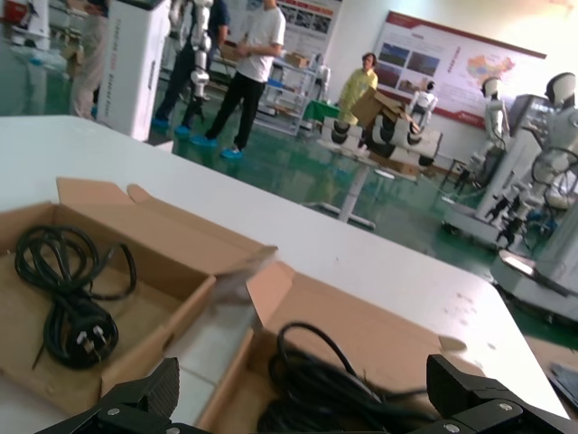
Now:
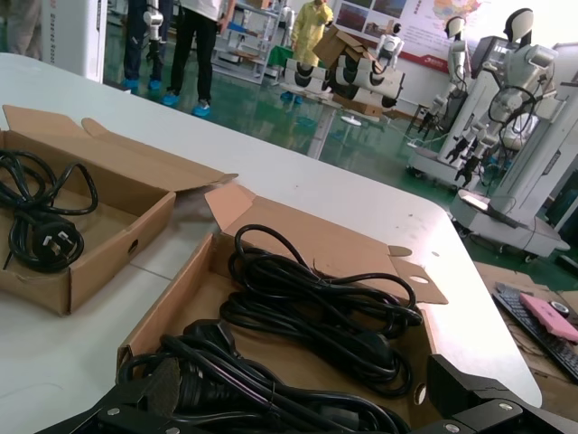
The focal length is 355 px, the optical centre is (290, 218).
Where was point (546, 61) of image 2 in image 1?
out of view
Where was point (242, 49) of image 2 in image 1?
[279, 103]
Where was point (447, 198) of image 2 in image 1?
[486, 257]
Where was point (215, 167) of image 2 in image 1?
[254, 238]
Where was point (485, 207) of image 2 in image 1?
[530, 271]
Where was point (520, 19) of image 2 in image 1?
[562, 83]
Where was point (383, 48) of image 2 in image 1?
[417, 104]
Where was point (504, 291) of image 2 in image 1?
[561, 374]
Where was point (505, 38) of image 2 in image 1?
[543, 97]
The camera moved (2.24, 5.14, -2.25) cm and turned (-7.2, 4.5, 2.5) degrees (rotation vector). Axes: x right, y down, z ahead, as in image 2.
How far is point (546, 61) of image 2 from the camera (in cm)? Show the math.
In image 1: out of view, so can't triangulate
Depth by eye ~ 173.8 cm
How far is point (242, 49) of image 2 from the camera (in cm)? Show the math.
In image 1: (279, 103)
Lens distortion: small
Without the rotation = (279, 103) rotated by (7.2, -4.5, -2.5) degrees = (243, 52)
Shift in y = 52 - 49 = 3 px, too small to triangulate
Depth by eye ~ 445.9 cm
